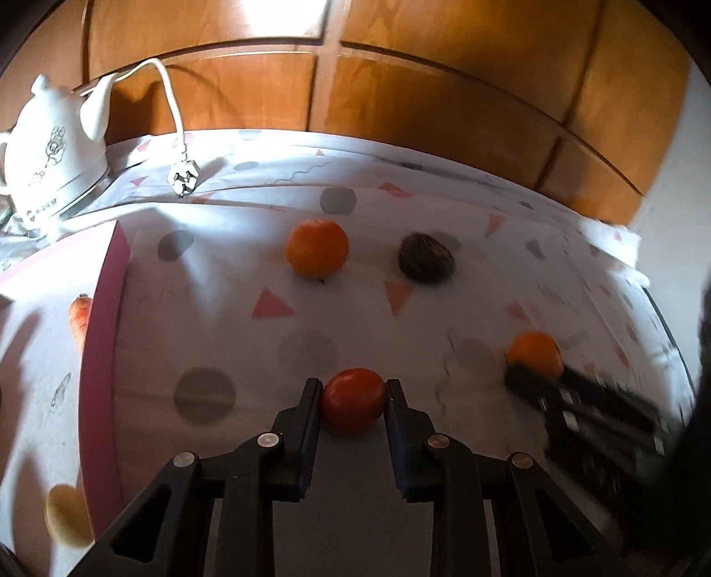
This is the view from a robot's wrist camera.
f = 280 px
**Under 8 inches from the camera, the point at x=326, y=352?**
Yep

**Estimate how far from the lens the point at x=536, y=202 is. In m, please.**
0.38 meters

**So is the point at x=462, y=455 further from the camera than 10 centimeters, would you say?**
Nope

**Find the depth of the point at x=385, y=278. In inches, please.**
8 inches

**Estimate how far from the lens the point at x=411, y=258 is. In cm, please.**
19 centimeters

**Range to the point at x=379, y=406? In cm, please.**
10 centimeters

